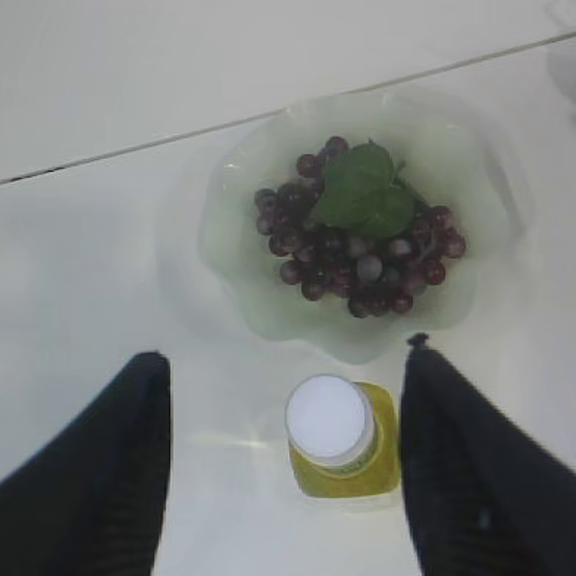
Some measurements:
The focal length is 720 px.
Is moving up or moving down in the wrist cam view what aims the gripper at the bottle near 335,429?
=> Down
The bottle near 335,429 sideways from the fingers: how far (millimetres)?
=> Right by 26 millimetres
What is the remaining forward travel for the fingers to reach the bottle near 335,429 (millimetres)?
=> Around 173 millimetres
